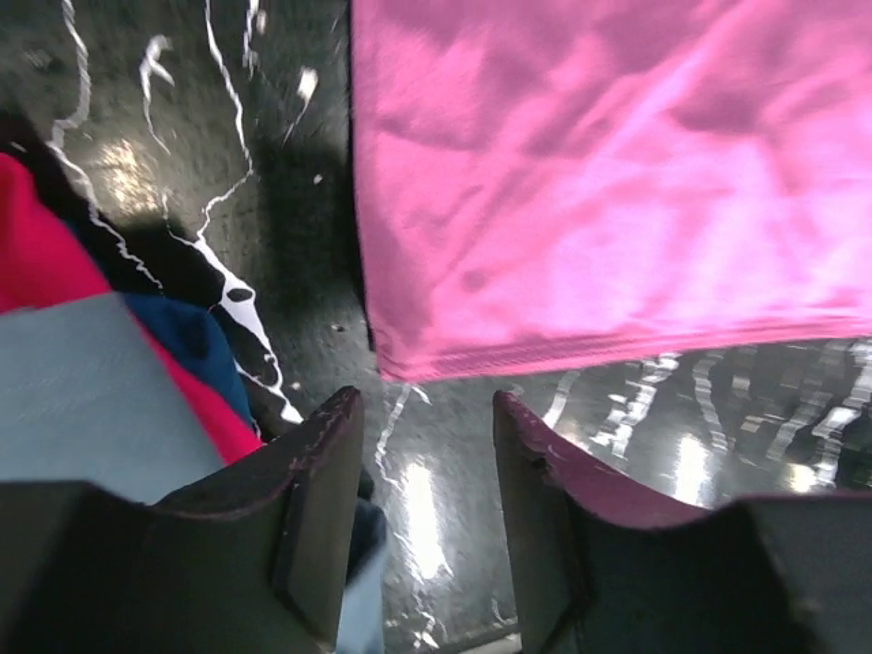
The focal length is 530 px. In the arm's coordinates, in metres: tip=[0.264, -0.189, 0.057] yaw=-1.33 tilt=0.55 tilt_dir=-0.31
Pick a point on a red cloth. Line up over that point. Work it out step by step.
Red cloth: at (47, 271)
Where the gripper would land: (394, 339)
Error right in the picture ≈ -0.090 m
Error up in the picture ≈ 0.040 m
Picture right, in the arm's axes = (cos(yaw), sin(yaw)) = (cos(-1.33), sin(-1.33)) = (0.238, -0.971)
Picture up, in the arm's axes = (-sin(yaw), cos(yaw)) = (0.971, 0.238)
Move = error right · picture right + error up · picture up = -0.090 · (0.238, -0.971) + 0.040 · (0.971, 0.238) = (0.017, 0.097) m
Goal = tip + move = (0.264, -0.189) + (0.017, 0.097) = (0.281, -0.092) m
Distance to move = √(0.017² + 0.097²) = 0.098 m
Lined up to begin with (within 0.02 m)? 0.098 ≥ 0.02, so no
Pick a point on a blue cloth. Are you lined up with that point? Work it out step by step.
Blue cloth: at (183, 327)
Where the gripper would land: (394, 339)
Error right in the picture ≈ -0.065 m
Error up in the picture ≈ 0.015 m
Picture right, in the arm's axes = (cos(yaw), sin(yaw)) = (cos(-1.33), sin(-1.33)) = (0.238, -0.971)
Picture up, in the arm's axes = (-sin(yaw), cos(yaw)) = (0.971, 0.238)
Move = error right · picture right + error up · picture up = -0.065 · (0.238, -0.971) + 0.015 · (0.971, 0.238) = (-0.001, 0.067) m
Goal = tip + move = (0.264, -0.189) + (-0.001, 0.067) = (0.263, -0.122) m
Distance to move = √((-0.001)² + 0.067²) = 0.067 m
Lined up (within 0.02 m)? 0.067 ≥ 0.02, so no
